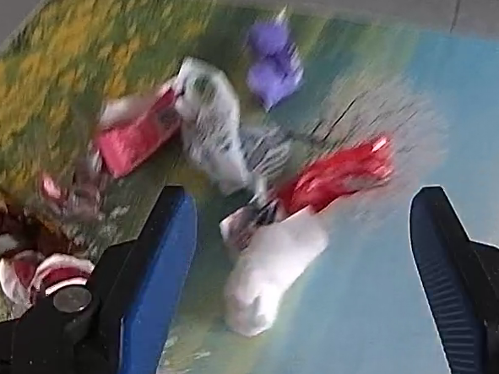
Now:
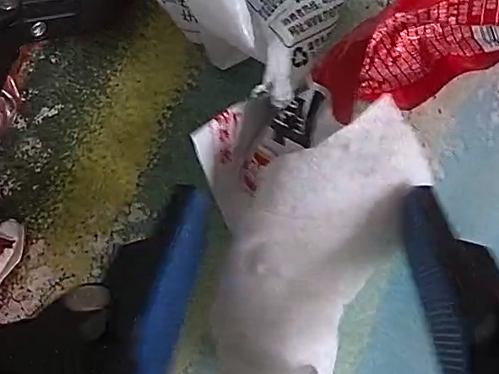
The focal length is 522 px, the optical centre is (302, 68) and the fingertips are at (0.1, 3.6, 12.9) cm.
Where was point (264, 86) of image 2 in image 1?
[253, 199]
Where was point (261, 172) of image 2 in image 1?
[249, 239]
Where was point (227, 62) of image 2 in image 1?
[229, 191]
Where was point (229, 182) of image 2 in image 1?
[232, 245]
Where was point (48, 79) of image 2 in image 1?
[119, 193]
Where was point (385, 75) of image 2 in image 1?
[305, 198]
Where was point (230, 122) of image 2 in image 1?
[235, 218]
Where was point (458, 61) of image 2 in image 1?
[337, 192]
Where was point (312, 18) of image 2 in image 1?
[272, 170]
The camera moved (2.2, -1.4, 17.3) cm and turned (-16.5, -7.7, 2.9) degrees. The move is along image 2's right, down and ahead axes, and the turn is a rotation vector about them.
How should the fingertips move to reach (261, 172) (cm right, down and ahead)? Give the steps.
Match in image 1: (249, 239)
Lens distortion: too large to triangulate
Estimated depth ≈ 12.1 cm
Right of the camera = (x - centre x) · depth / focal length = (261 - 302) · 12.1 / 522 = -1.0 cm
Down from the camera = (y - centre y) · depth / focal length = (172 - 68) · 12.1 / 522 = 2.4 cm
Offset = (right, down, depth) - fingertips = (-1.0, 2.4, 12.1) - (0.1, 3.6, 12.9) = (-1.1, -1.2, -0.8) cm
Is that point where the fingertips would close? maybe
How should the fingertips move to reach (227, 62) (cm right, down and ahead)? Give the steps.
Match in image 1: (229, 191)
Lens distortion: small
With the camera's turn undone = (229, 191) rotated by (16.5, 7.7, -2.9) degrees = (303, 40)
Disparity in x = 303 - 227 = 76 px
Pixels from centre = 303 - 302 = 1 px
Depth = (focal length · move right - pixels from centre · move ahead) / disparity = (522 · 2.2 - 1 · 17.3) / 76 = (1148.4 - 17.3) / 76 = 1131.1 / 76 = 14.9 cm
Right of the camera = (x - centre x) · depth / focal length = (227 - 302) · 14.9 / 522 = -2.1 cm
Down from the camera = (y - centre y) · depth / focal length = (62 - 68) · 14.9 / 522 = -0.2 cm
Offset = (right, down, depth) - fingertips = (-2.1, -0.2, 14.9) - (0.1, 3.6, 12.9) = (-2.2, -3.8, 2.0) cm
Is that point where the fingertips would close? no
